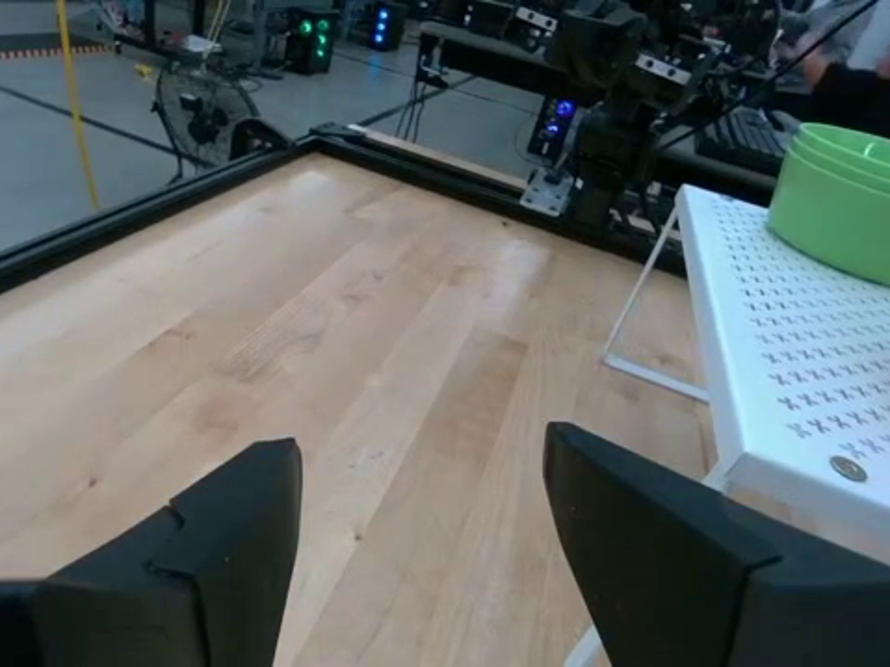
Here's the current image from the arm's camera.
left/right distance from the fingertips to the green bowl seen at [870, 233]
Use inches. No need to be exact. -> 11 inches to the right, roughly.
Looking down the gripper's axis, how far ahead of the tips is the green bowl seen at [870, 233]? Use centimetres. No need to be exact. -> Estimated 24 centimetres.
